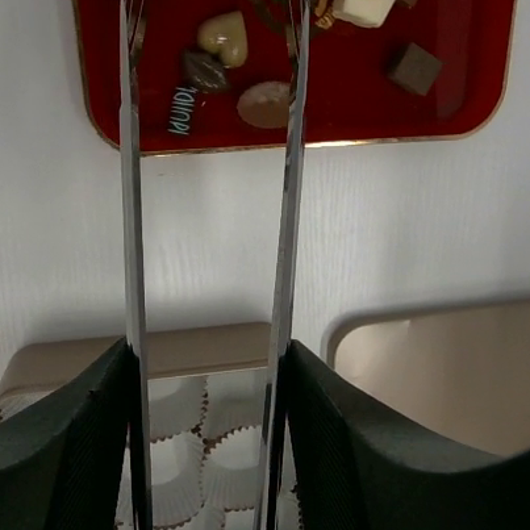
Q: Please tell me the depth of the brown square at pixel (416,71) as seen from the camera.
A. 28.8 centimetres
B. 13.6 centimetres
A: A
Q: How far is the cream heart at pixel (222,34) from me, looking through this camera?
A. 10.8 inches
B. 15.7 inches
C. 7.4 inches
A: A
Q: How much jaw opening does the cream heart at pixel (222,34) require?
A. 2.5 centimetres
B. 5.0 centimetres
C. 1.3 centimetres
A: A
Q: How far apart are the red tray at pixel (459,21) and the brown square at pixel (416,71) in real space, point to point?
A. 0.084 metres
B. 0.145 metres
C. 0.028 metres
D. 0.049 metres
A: D
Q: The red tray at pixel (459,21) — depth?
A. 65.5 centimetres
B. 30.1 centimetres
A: B
